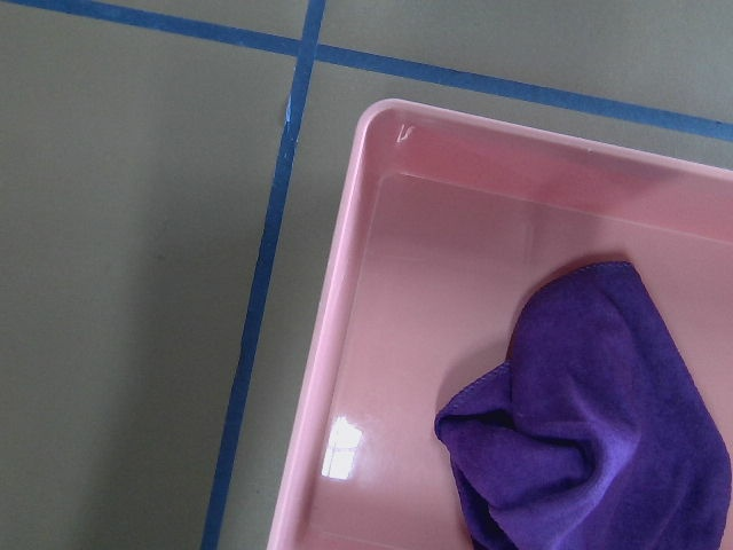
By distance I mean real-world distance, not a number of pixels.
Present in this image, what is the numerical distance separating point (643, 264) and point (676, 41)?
0.439ft

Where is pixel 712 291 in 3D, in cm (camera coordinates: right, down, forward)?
(20.5, 1.1, 31.4)

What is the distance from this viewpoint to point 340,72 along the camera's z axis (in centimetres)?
31.8

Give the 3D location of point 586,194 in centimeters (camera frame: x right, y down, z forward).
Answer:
(11.6, -4.2, 28.0)

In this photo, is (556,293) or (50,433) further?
(50,433)

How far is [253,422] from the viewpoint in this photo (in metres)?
0.325

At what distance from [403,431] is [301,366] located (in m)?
0.073

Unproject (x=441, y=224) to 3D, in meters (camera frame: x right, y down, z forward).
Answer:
(0.044, -0.029, 0.317)

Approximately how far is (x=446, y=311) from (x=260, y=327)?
0.113 m

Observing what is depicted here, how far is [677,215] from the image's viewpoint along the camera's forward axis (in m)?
0.284

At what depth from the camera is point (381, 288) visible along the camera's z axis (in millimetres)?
318

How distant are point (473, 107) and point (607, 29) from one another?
3.61 inches

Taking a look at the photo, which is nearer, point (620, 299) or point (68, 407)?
point (620, 299)

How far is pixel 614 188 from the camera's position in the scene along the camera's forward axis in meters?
0.260

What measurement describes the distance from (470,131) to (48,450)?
0.313 m

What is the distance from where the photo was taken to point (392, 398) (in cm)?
31.9

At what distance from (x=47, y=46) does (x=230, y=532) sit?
1.045ft

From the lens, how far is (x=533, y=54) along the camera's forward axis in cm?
31.5

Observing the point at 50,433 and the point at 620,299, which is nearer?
the point at 620,299

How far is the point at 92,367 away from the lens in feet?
1.070

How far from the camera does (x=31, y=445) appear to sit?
32.8cm
